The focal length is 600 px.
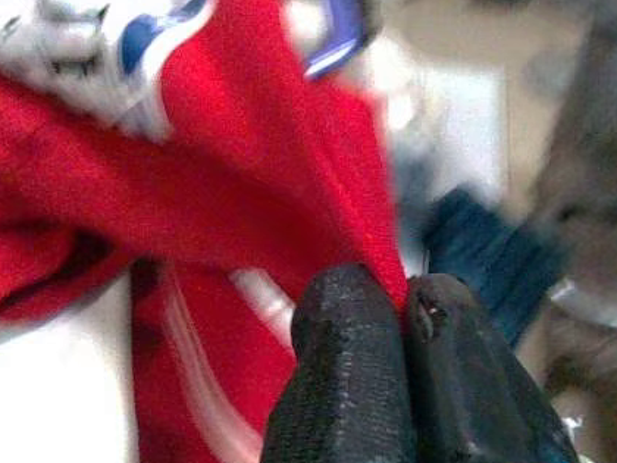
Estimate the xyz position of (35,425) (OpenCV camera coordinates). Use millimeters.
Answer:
(-89, 64, 198)

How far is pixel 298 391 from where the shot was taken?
6.8 cm

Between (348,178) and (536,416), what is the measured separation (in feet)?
0.15

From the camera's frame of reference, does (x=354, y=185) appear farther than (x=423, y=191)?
No

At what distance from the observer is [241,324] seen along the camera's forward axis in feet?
0.68

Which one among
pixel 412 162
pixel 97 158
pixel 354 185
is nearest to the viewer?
pixel 354 185

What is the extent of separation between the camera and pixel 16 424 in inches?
7.84

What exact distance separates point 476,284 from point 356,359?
0.24 metres

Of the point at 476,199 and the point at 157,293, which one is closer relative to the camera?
the point at 157,293

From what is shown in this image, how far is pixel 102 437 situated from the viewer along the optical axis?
0.635 feet

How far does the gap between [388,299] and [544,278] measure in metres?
0.24

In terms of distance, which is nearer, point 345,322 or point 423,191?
point 345,322

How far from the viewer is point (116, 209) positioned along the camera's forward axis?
184mm

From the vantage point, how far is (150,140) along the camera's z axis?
6.30 inches

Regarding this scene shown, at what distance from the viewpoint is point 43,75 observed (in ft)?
0.59

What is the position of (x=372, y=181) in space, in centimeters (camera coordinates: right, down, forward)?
(1.0, -0.8, 9.7)

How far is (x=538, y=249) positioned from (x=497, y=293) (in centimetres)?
3.9

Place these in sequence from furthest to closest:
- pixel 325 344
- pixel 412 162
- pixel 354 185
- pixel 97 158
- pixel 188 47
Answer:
1. pixel 412 162
2. pixel 97 158
3. pixel 188 47
4. pixel 354 185
5. pixel 325 344

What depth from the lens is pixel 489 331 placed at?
7.4 centimetres

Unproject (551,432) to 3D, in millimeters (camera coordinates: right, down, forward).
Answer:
(26, 22, 62)

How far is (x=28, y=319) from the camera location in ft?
0.71

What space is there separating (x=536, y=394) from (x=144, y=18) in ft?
0.43

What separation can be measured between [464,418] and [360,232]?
0.04 m
